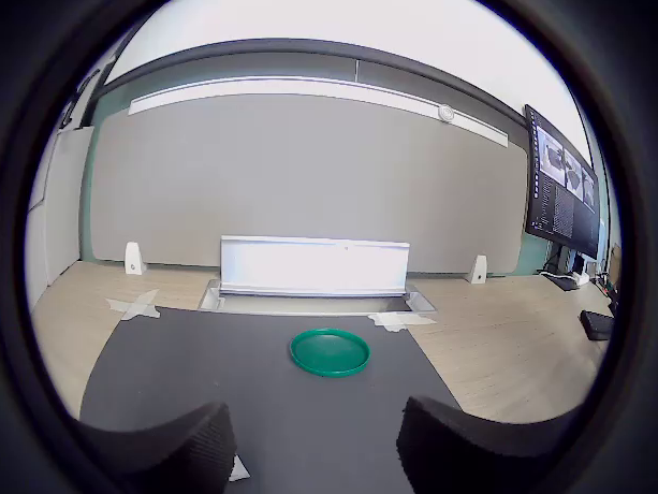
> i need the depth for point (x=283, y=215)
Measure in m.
0.470 meters
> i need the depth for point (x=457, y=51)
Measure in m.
0.400 meters
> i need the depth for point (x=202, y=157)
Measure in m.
0.418 meters
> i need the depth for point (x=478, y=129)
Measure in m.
0.466 meters
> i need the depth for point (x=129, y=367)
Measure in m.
0.214 meters
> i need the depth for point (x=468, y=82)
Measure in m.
0.430 meters
